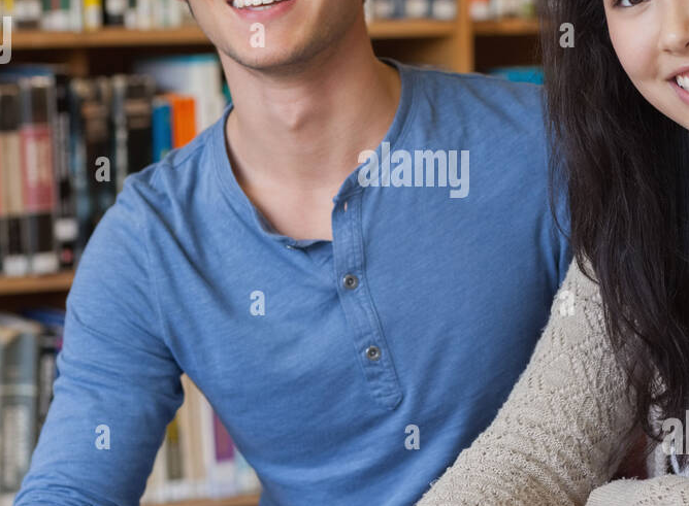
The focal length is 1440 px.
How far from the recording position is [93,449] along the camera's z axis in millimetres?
1473

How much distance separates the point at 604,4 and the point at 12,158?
1.33 m

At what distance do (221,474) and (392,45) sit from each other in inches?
34.2

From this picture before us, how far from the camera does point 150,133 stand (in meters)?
2.51

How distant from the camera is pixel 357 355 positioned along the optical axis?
4.93ft

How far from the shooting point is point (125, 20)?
2498mm

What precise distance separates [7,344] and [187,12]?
0.65 m

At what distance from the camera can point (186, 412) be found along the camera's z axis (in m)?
2.56

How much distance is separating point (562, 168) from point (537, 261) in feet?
0.41

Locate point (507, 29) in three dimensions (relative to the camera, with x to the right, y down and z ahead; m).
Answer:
(0.30, -0.41, 2.65)

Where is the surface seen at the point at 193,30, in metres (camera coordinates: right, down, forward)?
(-0.26, -0.39, 2.51)

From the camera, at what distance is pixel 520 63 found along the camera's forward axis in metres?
2.93

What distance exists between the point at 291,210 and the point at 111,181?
0.97 metres

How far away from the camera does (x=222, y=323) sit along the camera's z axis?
5.01ft

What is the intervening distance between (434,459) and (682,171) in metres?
0.39

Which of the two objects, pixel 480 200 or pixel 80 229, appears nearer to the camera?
pixel 480 200

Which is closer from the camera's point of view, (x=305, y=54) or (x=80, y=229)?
(x=305, y=54)

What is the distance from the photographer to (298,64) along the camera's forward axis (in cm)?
155

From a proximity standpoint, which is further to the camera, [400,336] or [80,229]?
[80,229]

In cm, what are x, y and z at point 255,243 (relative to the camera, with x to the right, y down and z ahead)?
(-9, -1, 154)

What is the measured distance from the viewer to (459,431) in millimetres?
1514
